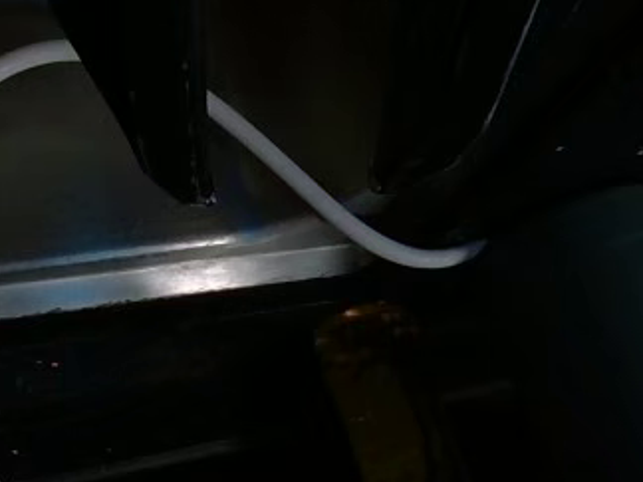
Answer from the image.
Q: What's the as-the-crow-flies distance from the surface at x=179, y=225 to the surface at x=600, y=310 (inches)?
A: 8.7 inches
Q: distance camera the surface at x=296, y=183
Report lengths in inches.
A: 16.8 inches
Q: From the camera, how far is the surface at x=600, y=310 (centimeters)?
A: 41.3 centimeters
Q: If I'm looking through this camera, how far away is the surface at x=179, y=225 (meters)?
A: 0.427 meters
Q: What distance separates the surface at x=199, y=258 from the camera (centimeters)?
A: 43.1 centimeters
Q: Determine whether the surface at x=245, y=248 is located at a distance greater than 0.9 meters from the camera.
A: No
